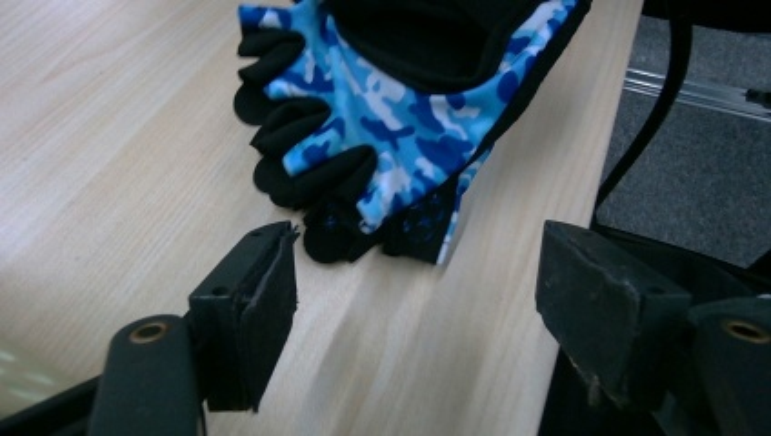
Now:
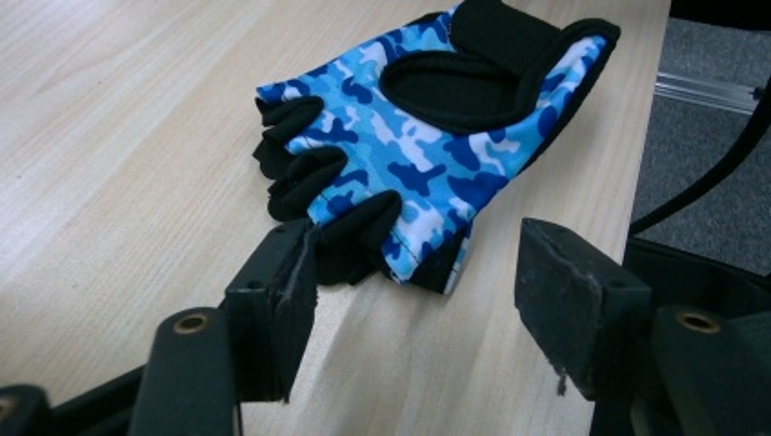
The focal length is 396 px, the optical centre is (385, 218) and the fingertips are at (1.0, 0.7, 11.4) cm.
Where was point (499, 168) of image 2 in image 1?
[461, 133]
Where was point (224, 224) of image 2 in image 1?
[217, 203]
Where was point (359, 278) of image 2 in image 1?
[360, 254]
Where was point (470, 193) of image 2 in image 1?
[436, 156]
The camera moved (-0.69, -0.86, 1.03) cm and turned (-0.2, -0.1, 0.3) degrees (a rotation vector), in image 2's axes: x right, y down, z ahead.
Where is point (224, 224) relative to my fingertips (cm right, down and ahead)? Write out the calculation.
In image 1: (217, 203)
Lens distortion: small
Without the rotation = (217, 203) rotated by (0.2, 0.1, -0.3) degrees = (218, 203)
Shift in y = 203 - 224 = -21 px
Pixels from centre = 203 - 218 = -15 px
Depth = (focal length · move down - pixels from centre · move ahead) / shift = (396 · (-0.86) - (-15) · 1.03) / (-21) = (-340.56 - (-15.45)) / (-21) = -325.11 / (-21) = 15.5 cm
Right of the camera = (x - centre x) · depth / focal length = (224 - 385) · 15.5 / 396 = -6.3 cm
Down from the camera = (y - centre y) · depth / focal length = (224 - 218) · 15.5 / 396 = 0.2 cm
Offset = (right, down, depth) - fingertips = (-6.3, 0.2, 15.5) - (1.0, 0.7, 11.4) = (-7.3, -0.5, 4.1) cm
Would closing now pinch that exact spot? no
